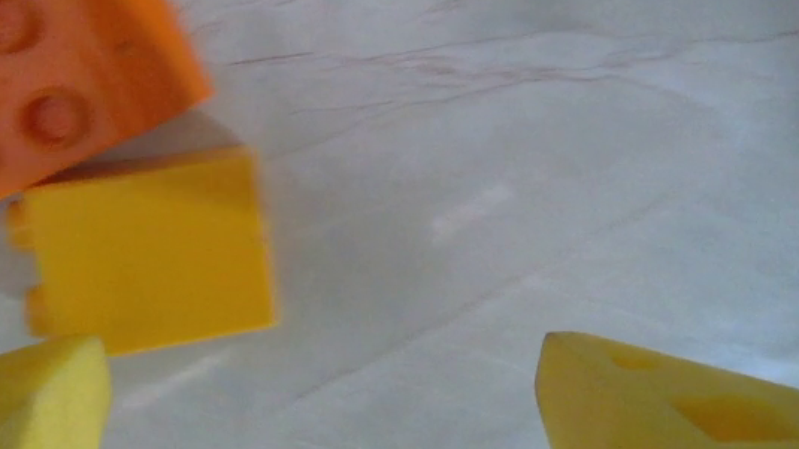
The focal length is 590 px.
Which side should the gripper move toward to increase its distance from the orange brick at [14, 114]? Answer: Right.
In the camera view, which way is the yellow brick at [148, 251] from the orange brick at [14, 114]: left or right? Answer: Right.
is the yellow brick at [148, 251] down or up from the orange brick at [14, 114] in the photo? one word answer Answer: Down.
